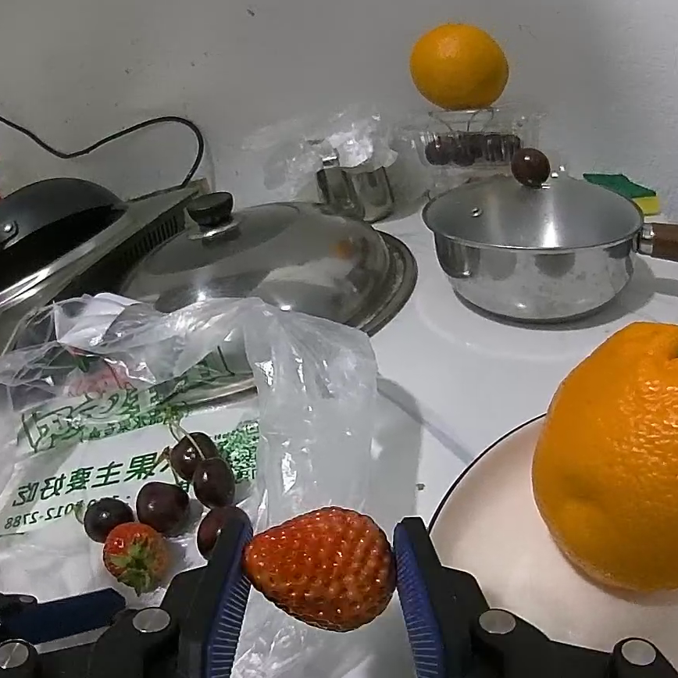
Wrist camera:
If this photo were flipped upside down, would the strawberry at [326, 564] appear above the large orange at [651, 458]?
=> Yes.
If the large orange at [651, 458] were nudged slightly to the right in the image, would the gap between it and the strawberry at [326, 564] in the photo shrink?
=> No.
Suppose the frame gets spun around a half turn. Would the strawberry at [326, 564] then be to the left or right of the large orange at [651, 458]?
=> Right.
